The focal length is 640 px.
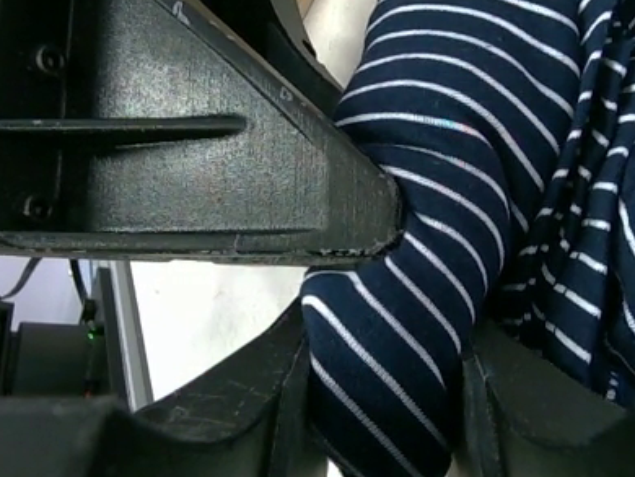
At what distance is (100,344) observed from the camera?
51.6 cm

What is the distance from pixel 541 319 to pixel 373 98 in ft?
0.16

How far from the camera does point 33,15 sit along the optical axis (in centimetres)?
13.1

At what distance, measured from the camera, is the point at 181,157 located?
0.12m

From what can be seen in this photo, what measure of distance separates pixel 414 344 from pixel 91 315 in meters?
0.50

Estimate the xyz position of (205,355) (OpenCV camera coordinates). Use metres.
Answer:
(-0.054, 0.058, 0.329)

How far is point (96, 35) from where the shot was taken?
0.13m

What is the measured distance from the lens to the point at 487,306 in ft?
0.38

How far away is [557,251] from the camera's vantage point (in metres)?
0.11

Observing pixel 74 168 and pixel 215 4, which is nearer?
pixel 74 168

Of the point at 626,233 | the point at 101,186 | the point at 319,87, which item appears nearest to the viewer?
the point at 626,233

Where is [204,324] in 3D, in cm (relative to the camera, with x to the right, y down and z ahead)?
(-5.7, 4.4, 33.9)

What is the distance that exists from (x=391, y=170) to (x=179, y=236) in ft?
0.13

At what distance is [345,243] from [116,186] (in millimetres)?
49

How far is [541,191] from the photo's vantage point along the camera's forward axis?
0.11 meters

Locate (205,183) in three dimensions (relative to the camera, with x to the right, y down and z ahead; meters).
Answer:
(-0.020, -0.010, 0.118)

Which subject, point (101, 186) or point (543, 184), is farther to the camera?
point (101, 186)

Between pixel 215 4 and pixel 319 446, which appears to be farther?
pixel 215 4

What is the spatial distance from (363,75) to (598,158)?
45mm

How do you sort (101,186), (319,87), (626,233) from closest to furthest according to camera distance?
1. (626,233)
2. (101,186)
3. (319,87)

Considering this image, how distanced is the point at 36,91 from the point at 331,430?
88 millimetres

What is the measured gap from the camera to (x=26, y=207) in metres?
0.13

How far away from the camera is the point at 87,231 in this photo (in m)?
0.13
